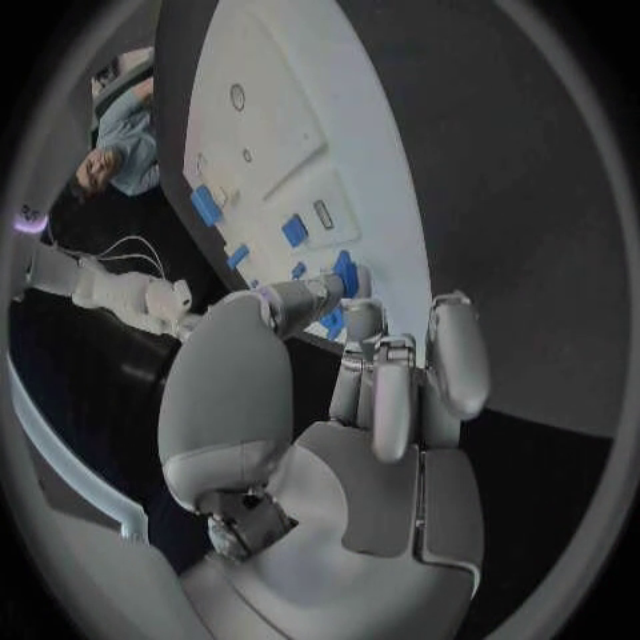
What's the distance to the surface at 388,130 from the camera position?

It's 84 millimetres away.

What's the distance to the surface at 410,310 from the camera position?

It's 172 millimetres away.

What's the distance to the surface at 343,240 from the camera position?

It's 157 millimetres away.

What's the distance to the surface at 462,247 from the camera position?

It's 105 millimetres away.

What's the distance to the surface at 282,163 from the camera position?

It's 137 millimetres away.

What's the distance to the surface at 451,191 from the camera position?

It's 87 millimetres away.

